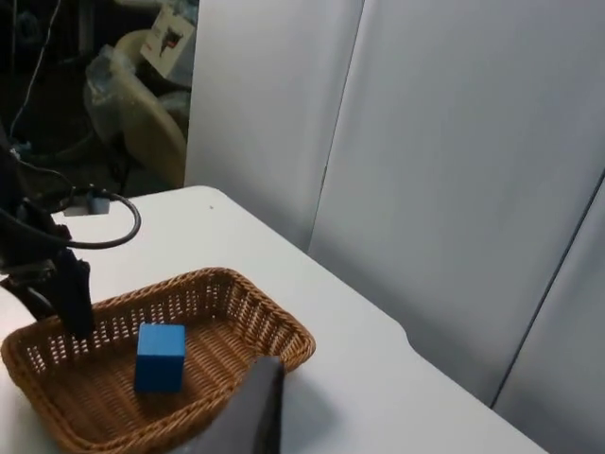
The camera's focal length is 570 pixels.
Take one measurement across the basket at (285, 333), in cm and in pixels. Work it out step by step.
Actual size ≈ 30.1 cm
Edge pixels: (34, 408), (298, 322)
Size in pixels = √((298 − 34)² + (408 − 322)²) = 278 px
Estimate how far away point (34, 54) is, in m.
3.083
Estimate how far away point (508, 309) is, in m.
0.771
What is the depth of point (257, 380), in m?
0.101
